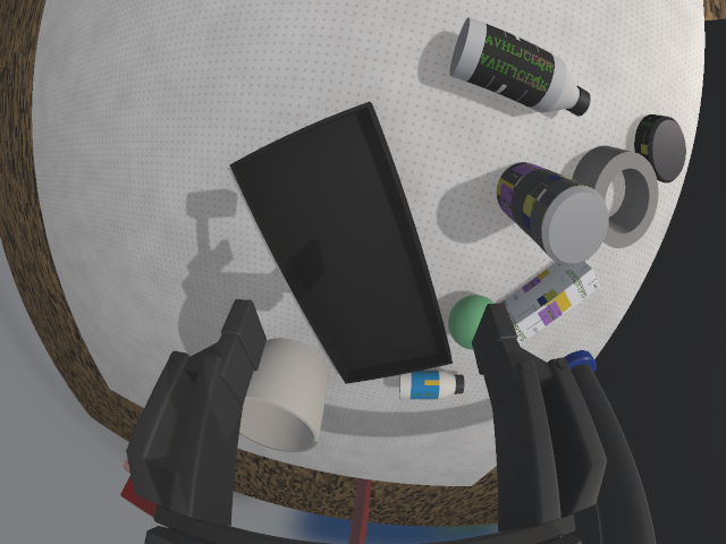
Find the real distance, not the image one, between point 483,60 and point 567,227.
roughly 15 cm
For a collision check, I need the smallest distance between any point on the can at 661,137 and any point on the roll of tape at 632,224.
roughly 1 cm
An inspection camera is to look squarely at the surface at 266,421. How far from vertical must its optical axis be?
roughly 87°
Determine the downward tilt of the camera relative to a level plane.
roughly 61°
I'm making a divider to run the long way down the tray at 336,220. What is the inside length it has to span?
roughly 33 cm
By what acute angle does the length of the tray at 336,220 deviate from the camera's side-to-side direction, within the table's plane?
roughly 70°
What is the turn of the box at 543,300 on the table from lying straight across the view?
roughly 44°
